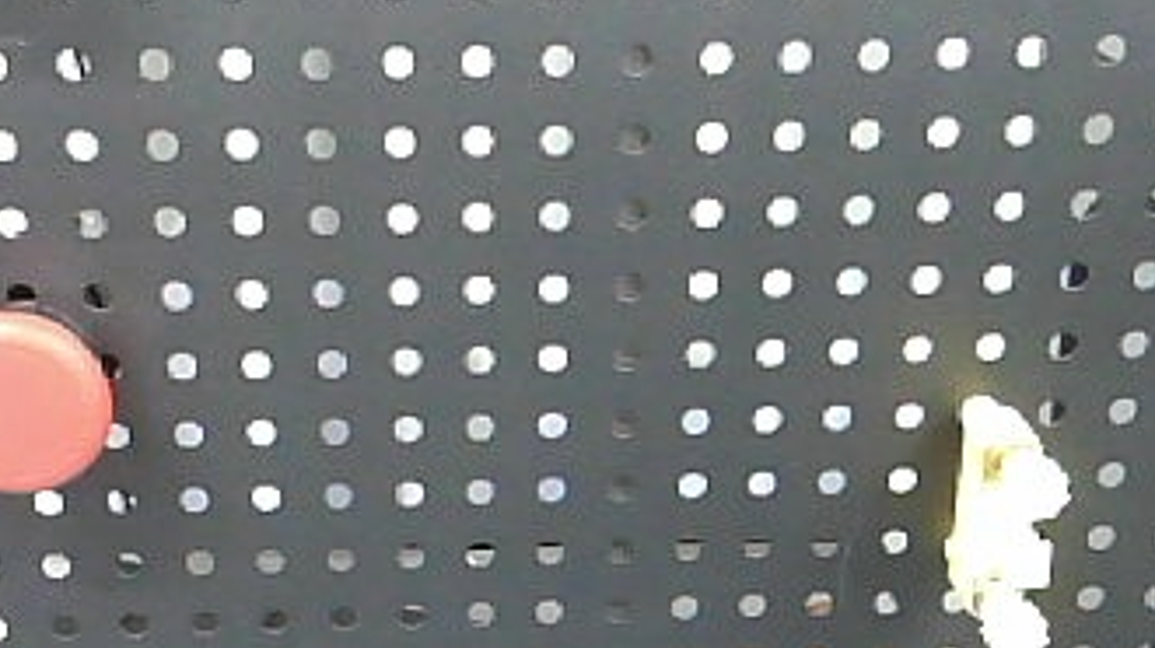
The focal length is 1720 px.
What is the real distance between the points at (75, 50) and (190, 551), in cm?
11.0
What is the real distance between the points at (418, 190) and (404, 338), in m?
0.032
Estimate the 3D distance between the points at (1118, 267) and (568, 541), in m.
0.132
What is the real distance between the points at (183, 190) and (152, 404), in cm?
4.7
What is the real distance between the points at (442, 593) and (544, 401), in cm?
5.3
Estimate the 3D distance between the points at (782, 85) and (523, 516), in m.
0.108
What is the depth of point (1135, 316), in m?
0.374
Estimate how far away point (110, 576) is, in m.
0.386
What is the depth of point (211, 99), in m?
0.341
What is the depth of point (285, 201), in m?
0.350
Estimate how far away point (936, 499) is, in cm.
38.7
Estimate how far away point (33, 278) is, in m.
0.354
